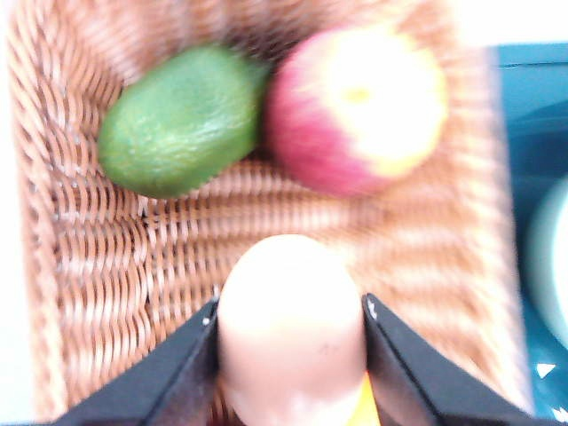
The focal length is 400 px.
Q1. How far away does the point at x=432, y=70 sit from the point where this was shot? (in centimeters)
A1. 18.9 centimeters.

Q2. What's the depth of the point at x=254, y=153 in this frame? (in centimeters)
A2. 22.8 centimeters.

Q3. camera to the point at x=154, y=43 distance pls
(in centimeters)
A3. 20.6 centimeters.

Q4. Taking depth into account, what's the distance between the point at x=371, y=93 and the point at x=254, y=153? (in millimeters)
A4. 82 millimeters.

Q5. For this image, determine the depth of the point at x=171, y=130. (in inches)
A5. 6.8 inches.

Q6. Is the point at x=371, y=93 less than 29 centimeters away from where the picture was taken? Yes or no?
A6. Yes.

